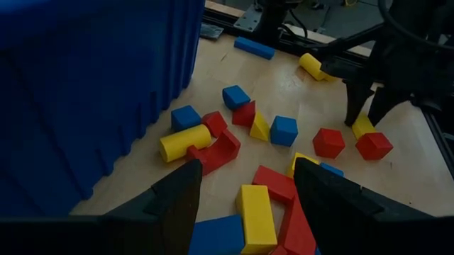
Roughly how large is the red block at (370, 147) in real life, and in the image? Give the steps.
Actual size ≈ 4.1 cm
Opposite edges: (362, 155), (384, 137)
Apparent size = √((384 - 362)² + (155 - 137)²) = 28 px
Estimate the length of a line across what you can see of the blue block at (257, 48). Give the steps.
Actual size ≈ 8.9 cm
Opposite edges: (236, 41), (273, 54)
Apparent size = √((273 - 236)² + (54 - 41)²) = 39 px
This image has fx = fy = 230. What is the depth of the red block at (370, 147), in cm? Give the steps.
Depth = focal length · actual size / apparent size = 230 · 4.1 / 28 = 33.7 cm
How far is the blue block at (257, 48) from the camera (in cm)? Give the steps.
Depth = focal length · actual size / apparent size = 230 · 8.9 / 39 = 52.5 cm
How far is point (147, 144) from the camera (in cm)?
29.8
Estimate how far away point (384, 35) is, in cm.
32.9
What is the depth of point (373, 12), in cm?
345.1
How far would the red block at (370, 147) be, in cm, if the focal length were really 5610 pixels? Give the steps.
Depth = focal length · actual size / apparent size = 5610 · 4.1 / 28 = 821.5 cm
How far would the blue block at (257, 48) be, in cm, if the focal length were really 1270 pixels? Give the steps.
Depth = focal length · actual size / apparent size = 1270 · 8.9 / 39 = 289.8 cm
